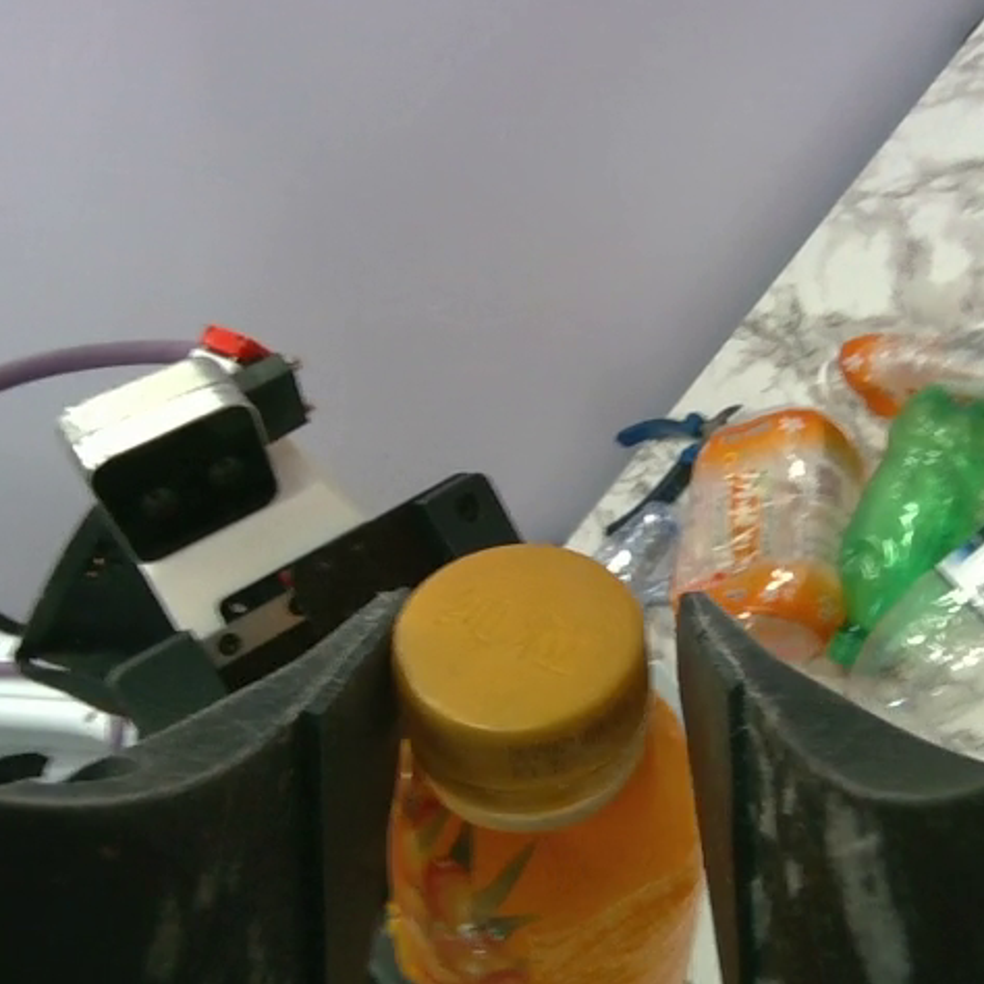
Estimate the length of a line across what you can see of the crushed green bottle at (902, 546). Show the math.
True size ≈ 15.0 cm
Endpoints: (853, 662), (965, 403)
Size in pixels = √((965 - 853)² + (662 - 403)²) = 282 px
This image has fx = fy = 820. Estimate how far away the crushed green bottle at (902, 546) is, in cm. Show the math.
Depth = focal length × true size / size in pixels = 820 × 15.0 / 282 = 43.6 cm
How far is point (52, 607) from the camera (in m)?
0.25
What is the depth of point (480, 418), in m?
0.72
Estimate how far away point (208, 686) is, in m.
0.19
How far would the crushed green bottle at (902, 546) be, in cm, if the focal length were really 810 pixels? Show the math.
Depth = focal length × true size / size in pixels = 810 × 15.0 / 282 = 43.1 cm
